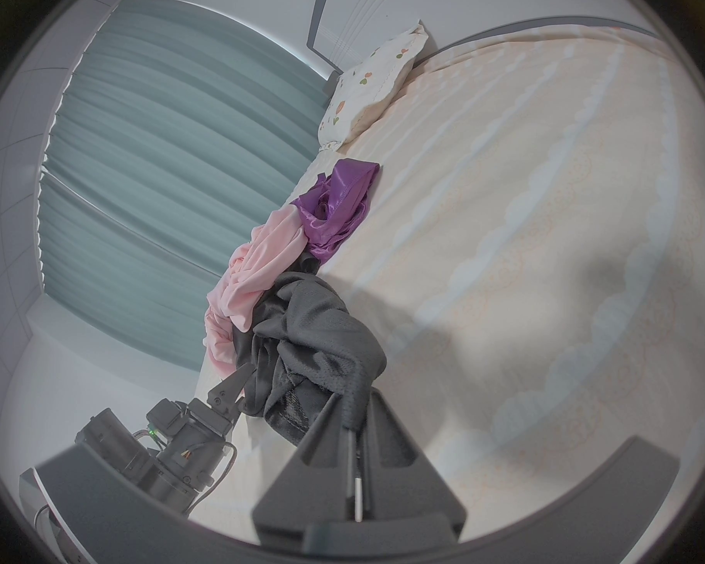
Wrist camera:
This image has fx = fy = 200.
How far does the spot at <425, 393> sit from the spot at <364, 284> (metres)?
About 0.108 metres, straight-line.
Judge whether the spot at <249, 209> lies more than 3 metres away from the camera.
no
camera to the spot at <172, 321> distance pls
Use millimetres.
The camera is 1656 millimetres from the spot at <172, 321>.
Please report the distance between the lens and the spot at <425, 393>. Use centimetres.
That's 9.6 centimetres.
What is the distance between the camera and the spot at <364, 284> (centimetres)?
Depth: 18.3 centimetres.
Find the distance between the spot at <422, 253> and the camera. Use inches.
It's about 5.7 inches away.
